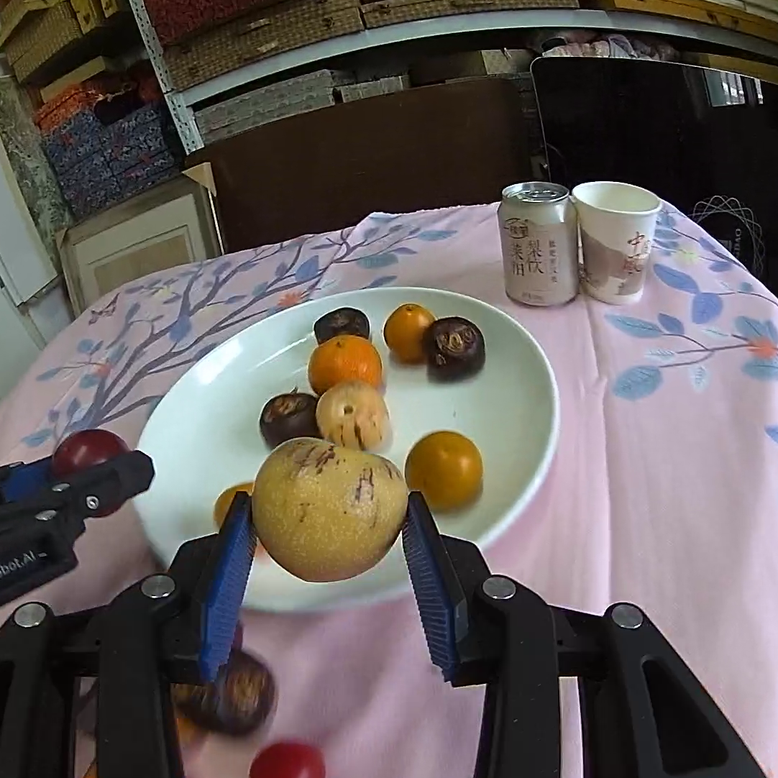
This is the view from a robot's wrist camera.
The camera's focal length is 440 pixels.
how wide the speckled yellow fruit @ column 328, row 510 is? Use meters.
0.038 meters
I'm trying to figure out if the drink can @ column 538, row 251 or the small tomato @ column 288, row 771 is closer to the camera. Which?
the small tomato
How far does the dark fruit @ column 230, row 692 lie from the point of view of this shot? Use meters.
0.145 meters
